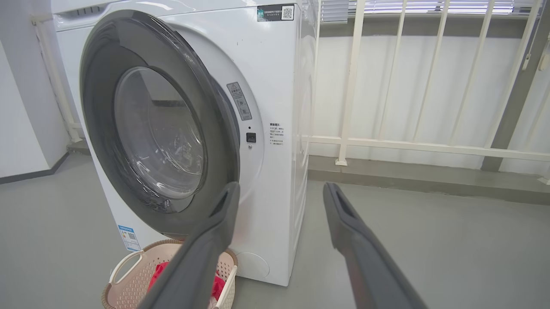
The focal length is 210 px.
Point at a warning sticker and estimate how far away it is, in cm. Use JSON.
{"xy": [233, 87], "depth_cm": 44.2}
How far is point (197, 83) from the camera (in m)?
0.342
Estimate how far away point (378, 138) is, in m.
1.192
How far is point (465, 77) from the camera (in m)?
1.038
